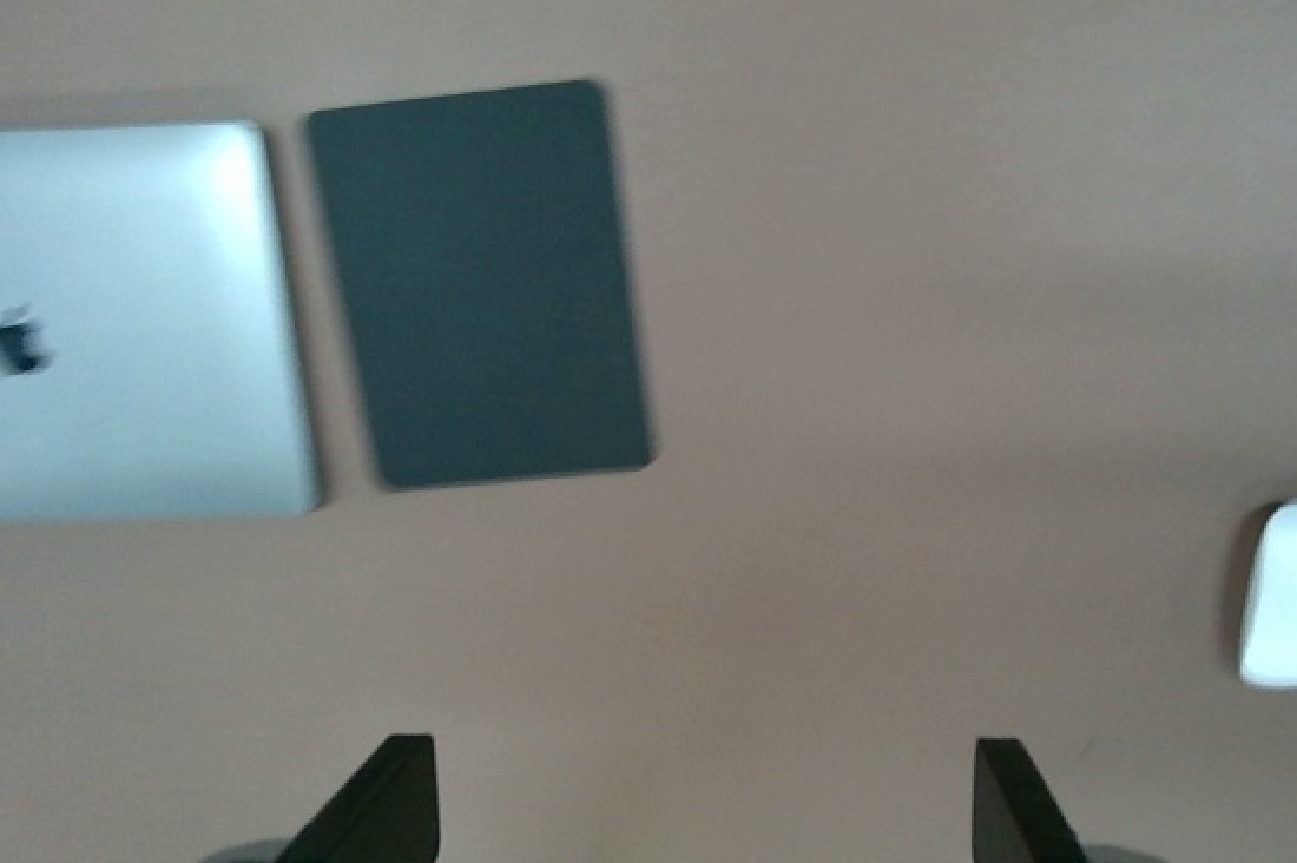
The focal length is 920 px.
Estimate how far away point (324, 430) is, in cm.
51.1
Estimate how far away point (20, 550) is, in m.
0.532
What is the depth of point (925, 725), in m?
0.554
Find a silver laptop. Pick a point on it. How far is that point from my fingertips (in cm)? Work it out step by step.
Where the fingertips would meet: pixel (704, 787), depth ≈ 16.4 cm
Silver laptop: pixel (149, 350), depth ≈ 49.3 cm
Forward = object depth − fingertip depth = 49.3 − 16.4 = 32.9 cm
Right of the fingertips ≈ -32.3 cm
Down from the fingertips ≈ -11.2 cm
Distance = √(forward² + right² + down²) = √(32.9² + (-32.3)² + (-11.2)²) = 47.4 cm
